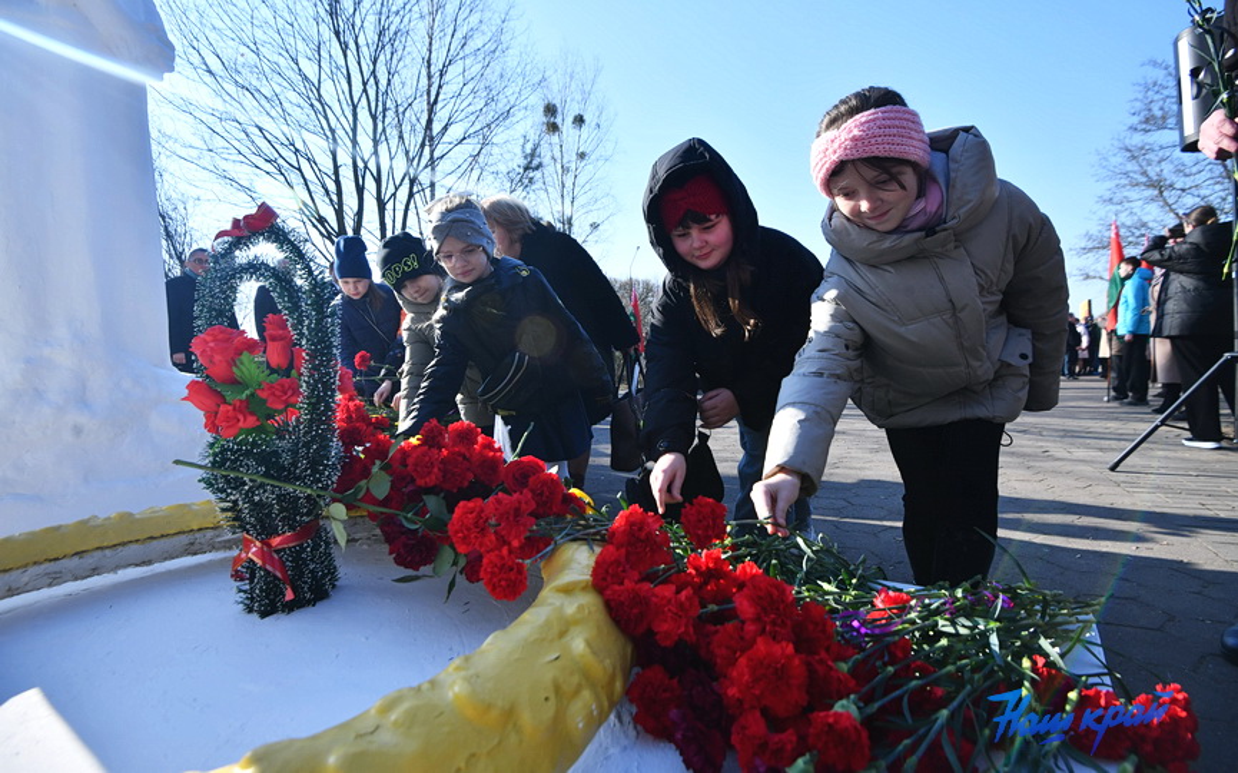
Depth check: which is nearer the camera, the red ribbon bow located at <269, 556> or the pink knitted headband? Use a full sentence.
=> Of the red ribbon bow located at <269, 556> and the pink knitted headband, the camera is closer to the red ribbon bow.
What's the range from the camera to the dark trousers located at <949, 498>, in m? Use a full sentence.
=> The depth of the dark trousers located at <949, 498> is 1.61 meters.
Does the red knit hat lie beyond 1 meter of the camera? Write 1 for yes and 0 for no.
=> 1
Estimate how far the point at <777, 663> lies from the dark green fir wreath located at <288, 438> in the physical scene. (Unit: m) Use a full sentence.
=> The distance of the dark green fir wreath located at <288, 438> from the point at <777, 663> is about 0.71 meters.
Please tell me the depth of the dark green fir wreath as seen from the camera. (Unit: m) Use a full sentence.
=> The distance between the lens and the dark green fir wreath is 1.09 meters.
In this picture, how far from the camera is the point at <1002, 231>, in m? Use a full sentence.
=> The distance between the lens and the point at <1002, 231> is 1.46 meters.
